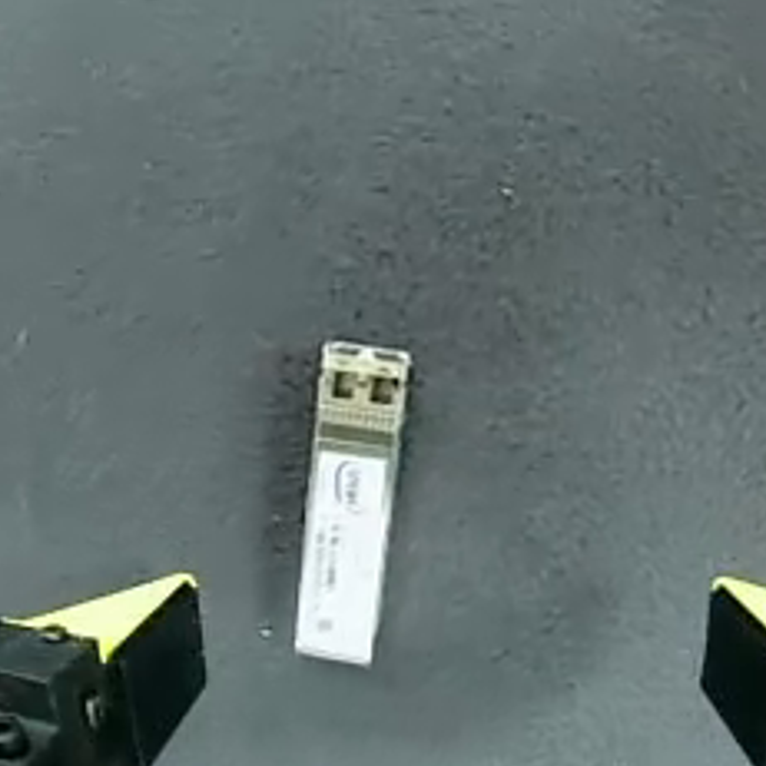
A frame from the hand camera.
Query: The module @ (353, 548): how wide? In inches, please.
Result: Looks like 0.6 inches.
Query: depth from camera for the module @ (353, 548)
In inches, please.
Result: It's about 4.4 inches away.
